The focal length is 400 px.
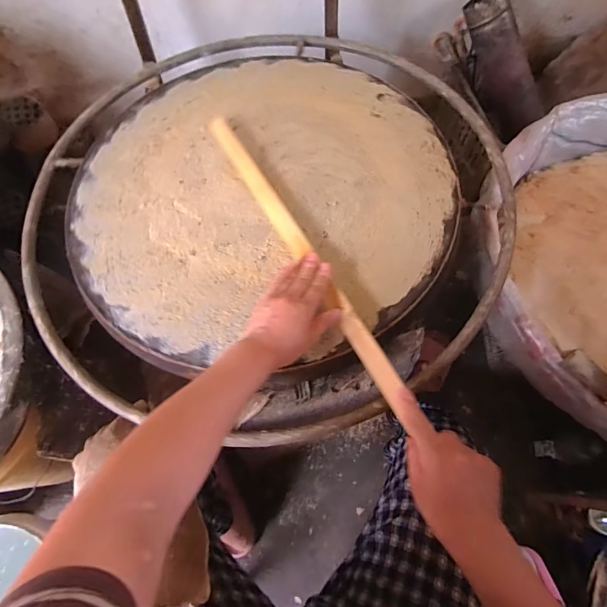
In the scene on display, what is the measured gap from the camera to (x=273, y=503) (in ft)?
3.209

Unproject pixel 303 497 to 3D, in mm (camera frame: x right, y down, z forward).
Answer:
(-1, 477, 978)

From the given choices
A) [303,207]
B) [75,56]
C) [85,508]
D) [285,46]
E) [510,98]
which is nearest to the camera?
[85,508]

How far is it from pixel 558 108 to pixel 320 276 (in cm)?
71.9

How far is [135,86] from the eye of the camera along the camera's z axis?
0.840 metres

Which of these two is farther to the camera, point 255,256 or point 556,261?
point 556,261

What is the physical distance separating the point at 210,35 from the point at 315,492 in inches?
45.52

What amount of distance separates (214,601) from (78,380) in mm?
342

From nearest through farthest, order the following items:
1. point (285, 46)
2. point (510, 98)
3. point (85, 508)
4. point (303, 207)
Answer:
1. point (85, 508)
2. point (303, 207)
3. point (285, 46)
4. point (510, 98)

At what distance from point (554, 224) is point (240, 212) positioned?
0.686 m

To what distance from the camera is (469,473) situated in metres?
0.399

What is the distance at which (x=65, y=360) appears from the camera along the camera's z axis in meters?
0.584

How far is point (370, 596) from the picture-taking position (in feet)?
1.651

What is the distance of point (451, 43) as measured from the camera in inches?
44.28

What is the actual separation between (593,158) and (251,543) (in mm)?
1191

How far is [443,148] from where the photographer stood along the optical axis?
2.237 ft

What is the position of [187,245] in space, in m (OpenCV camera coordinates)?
(-0.183, -0.091, 0.628)

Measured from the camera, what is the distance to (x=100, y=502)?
299 mm

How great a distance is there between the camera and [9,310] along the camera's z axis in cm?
60.7

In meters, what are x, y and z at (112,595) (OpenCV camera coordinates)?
(-0.130, 0.199, 0.271)

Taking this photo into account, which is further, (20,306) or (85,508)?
(20,306)

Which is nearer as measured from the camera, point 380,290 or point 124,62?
point 380,290

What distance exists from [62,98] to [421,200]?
97.1cm
